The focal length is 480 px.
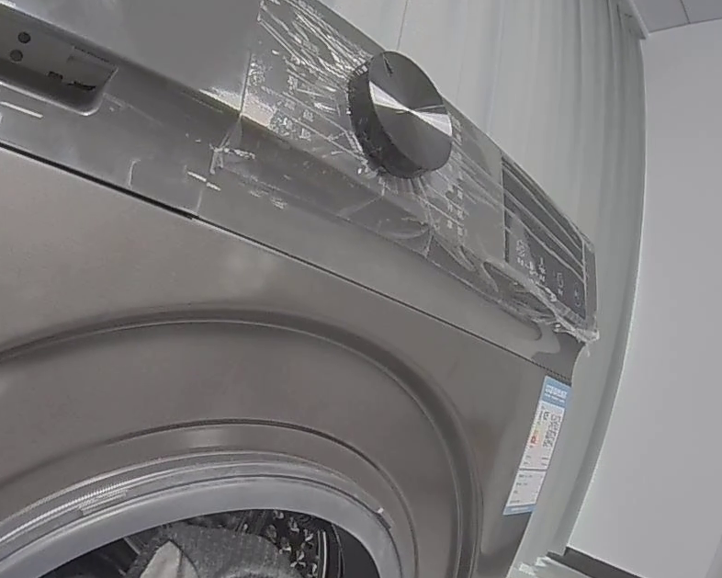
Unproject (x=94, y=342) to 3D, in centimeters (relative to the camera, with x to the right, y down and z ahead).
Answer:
(-9.2, 1.9, 14.8)

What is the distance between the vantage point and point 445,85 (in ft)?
3.883

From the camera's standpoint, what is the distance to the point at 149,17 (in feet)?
0.454

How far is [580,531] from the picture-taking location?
7.003 feet

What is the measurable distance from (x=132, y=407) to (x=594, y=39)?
247.9 centimetres

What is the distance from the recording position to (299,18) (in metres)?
0.196

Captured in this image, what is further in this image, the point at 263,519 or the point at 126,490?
the point at 263,519

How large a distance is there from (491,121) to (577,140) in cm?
64.0

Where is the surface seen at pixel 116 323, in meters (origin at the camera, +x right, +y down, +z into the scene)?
(-0.084, 0.012, 0.151)

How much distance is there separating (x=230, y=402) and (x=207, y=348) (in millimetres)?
28

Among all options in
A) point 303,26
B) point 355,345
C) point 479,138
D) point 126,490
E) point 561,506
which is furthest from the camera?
point 561,506

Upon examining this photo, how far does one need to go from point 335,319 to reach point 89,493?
128mm

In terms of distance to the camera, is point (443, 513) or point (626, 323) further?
point (626, 323)

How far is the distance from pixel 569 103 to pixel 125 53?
191.6cm

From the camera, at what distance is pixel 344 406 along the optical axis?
241 millimetres

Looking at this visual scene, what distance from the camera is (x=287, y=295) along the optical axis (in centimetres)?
19.6

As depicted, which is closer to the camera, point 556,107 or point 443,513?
point 443,513

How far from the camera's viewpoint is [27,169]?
120 millimetres

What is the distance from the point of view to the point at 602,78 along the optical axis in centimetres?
204.5

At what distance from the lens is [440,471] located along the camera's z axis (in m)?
0.305

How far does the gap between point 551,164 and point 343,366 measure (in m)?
1.581

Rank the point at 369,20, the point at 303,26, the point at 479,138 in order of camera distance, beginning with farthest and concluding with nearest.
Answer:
the point at 369,20
the point at 479,138
the point at 303,26

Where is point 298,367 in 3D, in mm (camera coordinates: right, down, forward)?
(-28, 36, 216)
